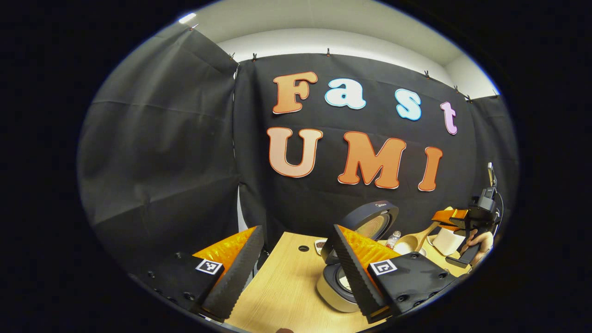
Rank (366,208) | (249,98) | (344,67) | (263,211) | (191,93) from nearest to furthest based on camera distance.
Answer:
(366,208)
(191,93)
(344,67)
(249,98)
(263,211)

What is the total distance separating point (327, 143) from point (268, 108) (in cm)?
43.0

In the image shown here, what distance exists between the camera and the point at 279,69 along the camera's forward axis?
0.774m

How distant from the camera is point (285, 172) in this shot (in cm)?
87.0

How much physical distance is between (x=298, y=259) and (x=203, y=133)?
833mm

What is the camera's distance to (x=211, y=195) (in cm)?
67.7

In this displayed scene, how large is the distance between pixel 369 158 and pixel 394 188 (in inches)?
9.92

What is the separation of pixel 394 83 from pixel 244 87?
1000 mm

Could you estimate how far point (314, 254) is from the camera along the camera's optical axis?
61.7 cm

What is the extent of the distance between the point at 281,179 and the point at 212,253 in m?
0.815

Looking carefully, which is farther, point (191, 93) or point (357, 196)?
point (357, 196)

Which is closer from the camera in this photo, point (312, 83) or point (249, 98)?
point (312, 83)

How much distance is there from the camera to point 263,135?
88.9 centimetres

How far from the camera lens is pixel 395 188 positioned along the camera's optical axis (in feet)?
2.281

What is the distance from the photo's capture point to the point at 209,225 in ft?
2.111

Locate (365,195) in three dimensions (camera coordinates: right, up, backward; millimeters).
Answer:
(389, -172, -743)

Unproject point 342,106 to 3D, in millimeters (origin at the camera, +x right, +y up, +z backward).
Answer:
(263, 390, -723)

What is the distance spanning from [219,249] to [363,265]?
106mm

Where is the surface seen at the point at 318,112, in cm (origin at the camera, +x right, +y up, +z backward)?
(12.9, 35.2, -75.7)

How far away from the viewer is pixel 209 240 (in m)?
0.619

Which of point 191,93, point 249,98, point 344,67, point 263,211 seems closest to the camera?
point 191,93

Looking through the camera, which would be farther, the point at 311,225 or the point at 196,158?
the point at 311,225

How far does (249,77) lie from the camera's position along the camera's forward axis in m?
0.827
